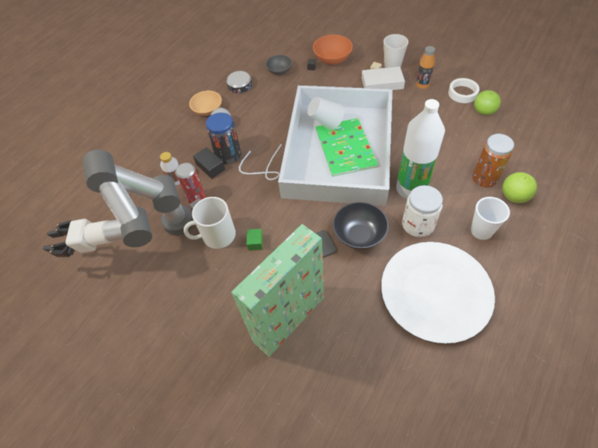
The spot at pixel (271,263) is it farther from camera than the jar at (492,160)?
No
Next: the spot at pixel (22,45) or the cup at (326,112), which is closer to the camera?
cup at (326,112)
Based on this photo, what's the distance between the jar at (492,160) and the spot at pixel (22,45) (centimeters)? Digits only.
182
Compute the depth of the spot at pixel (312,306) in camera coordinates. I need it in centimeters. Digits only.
108
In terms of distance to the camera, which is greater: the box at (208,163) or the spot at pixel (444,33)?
spot at pixel (444,33)
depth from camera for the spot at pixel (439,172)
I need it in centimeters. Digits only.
131
